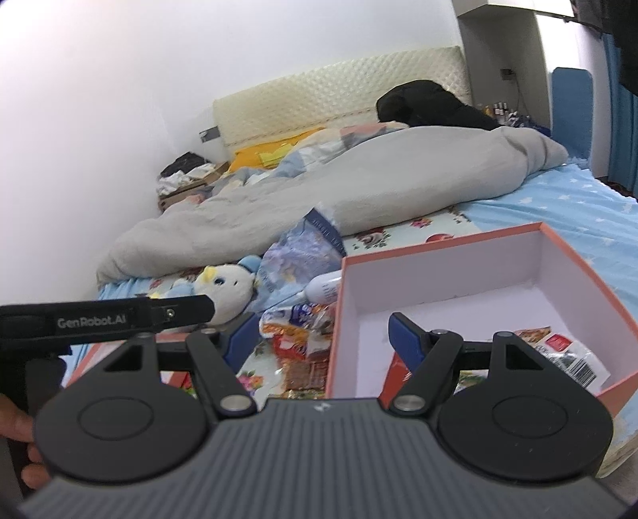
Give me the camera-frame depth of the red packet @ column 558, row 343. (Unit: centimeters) Its depth is about 25.8 cm.
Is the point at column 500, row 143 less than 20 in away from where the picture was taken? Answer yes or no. No
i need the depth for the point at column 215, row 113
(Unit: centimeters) Maybe 191.7 cm.
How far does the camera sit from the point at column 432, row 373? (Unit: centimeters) Maybe 6.7 cm.
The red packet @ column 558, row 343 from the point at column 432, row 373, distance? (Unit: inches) It comes to 13.0 in.
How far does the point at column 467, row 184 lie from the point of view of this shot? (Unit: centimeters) 69.3 cm.
